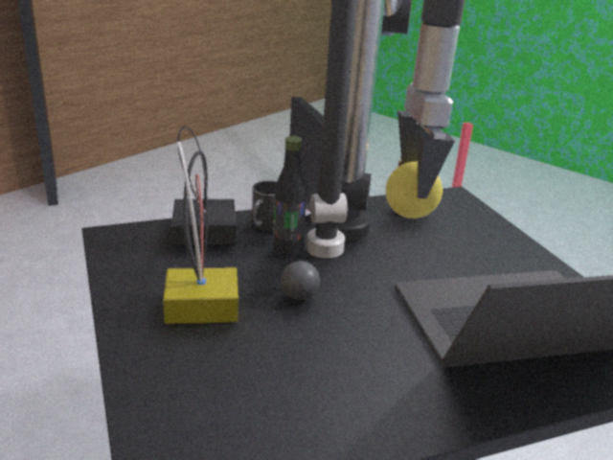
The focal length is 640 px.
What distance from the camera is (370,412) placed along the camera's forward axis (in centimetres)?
88.3

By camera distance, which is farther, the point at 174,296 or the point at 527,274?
the point at 527,274

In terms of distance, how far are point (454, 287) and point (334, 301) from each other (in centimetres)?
22.1

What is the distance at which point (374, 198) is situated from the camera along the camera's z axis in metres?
1.497

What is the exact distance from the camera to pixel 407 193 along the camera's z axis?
73.5 cm

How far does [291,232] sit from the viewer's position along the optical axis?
120.9cm

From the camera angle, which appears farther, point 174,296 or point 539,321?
point 174,296

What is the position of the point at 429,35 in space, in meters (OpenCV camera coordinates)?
(0.130, -0.204, 0.677)

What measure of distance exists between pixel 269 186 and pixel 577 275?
2.089 ft

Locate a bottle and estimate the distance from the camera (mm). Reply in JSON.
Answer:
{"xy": [290, 203], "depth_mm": 1180}

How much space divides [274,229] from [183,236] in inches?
7.03

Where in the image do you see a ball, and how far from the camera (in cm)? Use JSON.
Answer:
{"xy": [407, 193], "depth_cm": 73.5}

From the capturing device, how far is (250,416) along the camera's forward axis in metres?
0.864

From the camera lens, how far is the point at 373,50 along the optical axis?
3.874 feet

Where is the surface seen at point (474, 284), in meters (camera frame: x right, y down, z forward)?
(0.305, 0.098, 1.169)

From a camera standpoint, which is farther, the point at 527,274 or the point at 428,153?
the point at 527,274

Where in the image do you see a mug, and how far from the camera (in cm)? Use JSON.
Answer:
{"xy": [262, 205], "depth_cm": 130.2}

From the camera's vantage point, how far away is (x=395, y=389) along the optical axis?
927mm

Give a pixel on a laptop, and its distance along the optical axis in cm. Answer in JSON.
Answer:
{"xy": [510, 315], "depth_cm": 88.2}

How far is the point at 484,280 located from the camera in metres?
1.182

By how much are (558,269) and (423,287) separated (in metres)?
0.304
